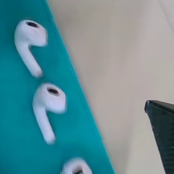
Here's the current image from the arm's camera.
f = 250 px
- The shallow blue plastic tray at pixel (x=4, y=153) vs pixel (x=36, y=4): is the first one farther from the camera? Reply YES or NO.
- NO
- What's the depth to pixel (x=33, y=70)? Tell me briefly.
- The camera depth at pixel (x=33, y=70) is 0.231 meters.
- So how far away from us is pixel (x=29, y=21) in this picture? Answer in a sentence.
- Relative to the camera, pixel (x=29, y=21) sits at a depth of 0.227 meters.
